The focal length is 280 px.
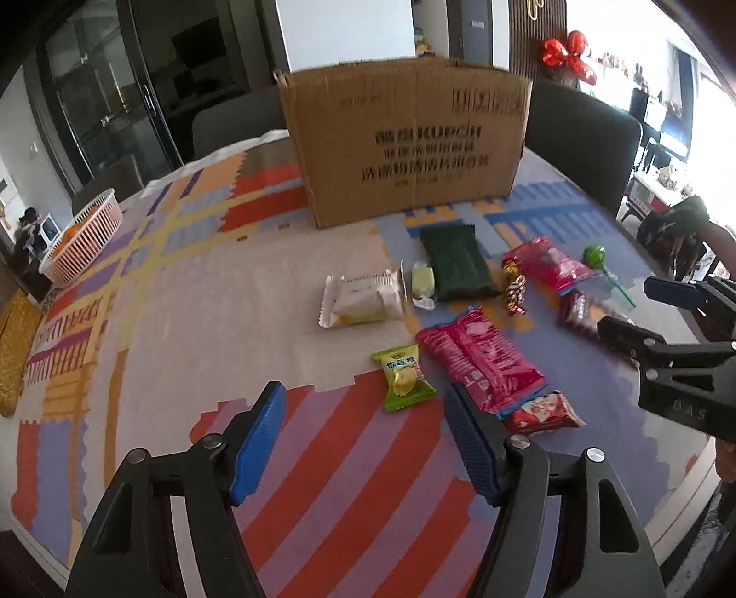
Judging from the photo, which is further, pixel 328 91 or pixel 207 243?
pixel 207 243

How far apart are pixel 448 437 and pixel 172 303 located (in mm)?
281

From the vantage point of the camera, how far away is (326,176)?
226 millimetres

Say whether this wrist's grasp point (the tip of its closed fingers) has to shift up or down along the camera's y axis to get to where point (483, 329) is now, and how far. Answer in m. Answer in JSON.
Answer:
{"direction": "up", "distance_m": 0.024}

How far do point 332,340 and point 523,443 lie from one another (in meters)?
0.151

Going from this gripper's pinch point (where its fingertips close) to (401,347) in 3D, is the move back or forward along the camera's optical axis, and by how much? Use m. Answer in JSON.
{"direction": "forward", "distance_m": 0.057}

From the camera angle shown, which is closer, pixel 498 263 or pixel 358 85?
pixel 358 85

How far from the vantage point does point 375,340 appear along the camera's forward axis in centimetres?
19.8

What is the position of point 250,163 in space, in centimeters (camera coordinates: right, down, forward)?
(-20.9, -27.5, 43.8)

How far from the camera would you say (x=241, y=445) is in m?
0.073

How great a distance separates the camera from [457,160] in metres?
0.236

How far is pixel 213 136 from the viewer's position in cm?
58.7

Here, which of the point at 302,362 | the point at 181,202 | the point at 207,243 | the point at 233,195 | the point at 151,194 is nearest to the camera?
the point at 302,362

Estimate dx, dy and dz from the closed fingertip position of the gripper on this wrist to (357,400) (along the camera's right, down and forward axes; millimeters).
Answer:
(-4, 21, 43)

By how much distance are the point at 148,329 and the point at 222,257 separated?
113 millimetres

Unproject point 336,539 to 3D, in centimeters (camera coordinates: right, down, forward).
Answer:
(-1.6, 13.0, 12.3)

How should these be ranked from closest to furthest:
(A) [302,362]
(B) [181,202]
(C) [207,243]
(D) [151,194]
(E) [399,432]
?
(E) [399,432] → (A) [302,362] → (C) [207,243] → (B) [181,202] → (D) [151,194]

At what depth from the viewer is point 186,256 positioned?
0.290 m

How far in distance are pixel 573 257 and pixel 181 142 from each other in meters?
3.740

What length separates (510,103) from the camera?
0.184 meters

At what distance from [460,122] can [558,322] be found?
0.191m

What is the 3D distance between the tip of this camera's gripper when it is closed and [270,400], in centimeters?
4.7

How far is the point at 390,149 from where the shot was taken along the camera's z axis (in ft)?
0.710

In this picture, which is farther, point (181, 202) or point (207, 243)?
point (181, 202)

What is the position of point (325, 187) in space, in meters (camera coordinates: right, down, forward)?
(-0.035, -0.113, 0.236)

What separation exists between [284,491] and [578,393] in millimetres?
207

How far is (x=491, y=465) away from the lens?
0.215 feet
